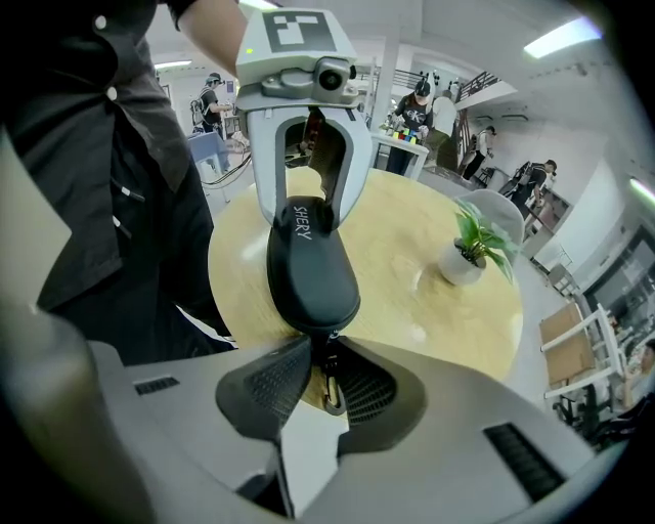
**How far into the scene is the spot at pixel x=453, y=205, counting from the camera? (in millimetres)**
Looks like 370 millimetres.

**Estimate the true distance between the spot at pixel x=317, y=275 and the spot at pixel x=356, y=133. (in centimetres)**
It's about 12.7 centimetres.

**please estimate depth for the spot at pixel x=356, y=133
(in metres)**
0.112 metres, roughly.

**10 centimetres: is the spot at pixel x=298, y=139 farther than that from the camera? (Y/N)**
Y.

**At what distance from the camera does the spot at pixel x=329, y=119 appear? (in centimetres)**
Approximately 10.5 centimetres.

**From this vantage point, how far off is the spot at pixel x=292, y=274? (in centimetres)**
The spot at pixel x=292, y=274 sits about 10.2 centimetres away.

